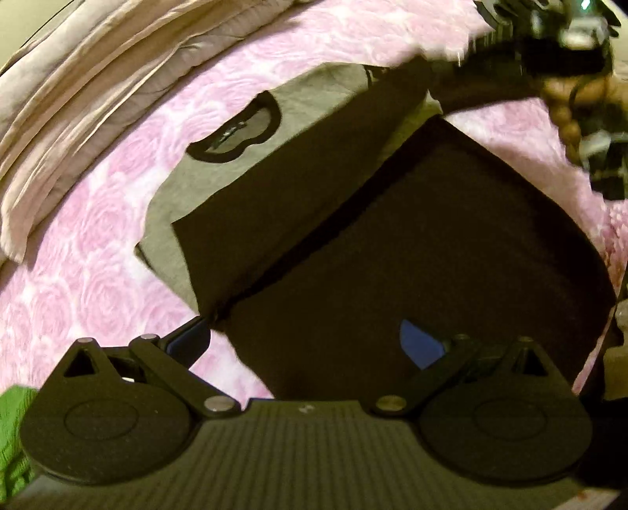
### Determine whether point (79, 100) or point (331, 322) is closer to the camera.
The nearer one is point (331, 322).

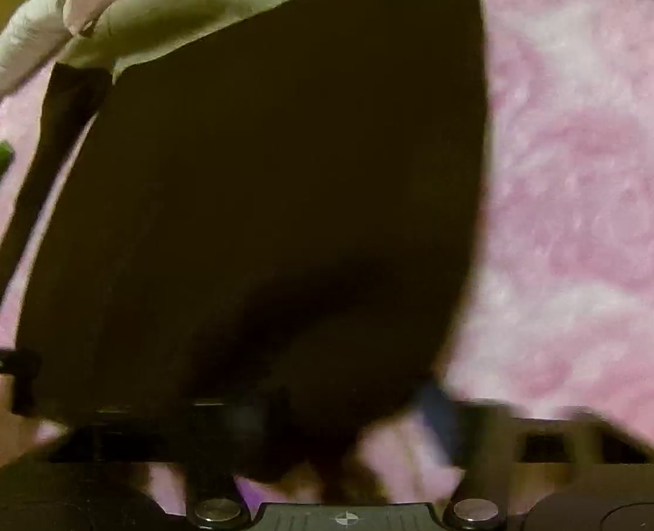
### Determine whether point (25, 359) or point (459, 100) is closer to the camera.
The nearer one is point (459, 100).

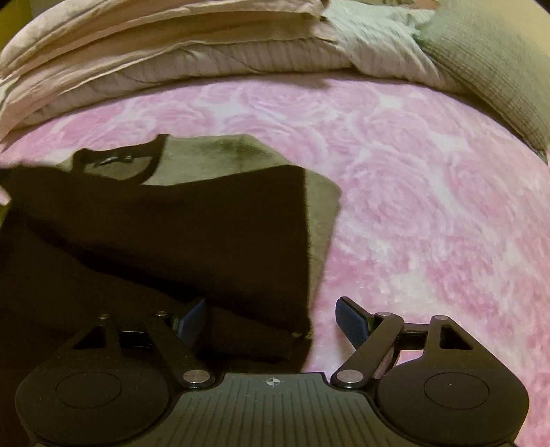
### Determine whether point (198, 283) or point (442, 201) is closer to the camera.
The nearer one is point (198, 283).

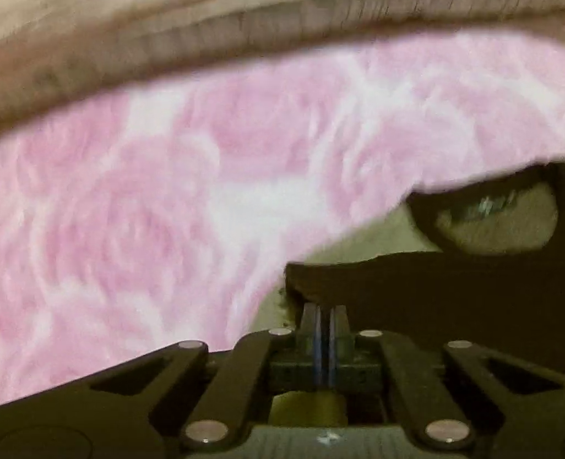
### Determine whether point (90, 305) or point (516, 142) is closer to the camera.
The nearer one is point (90, 305).

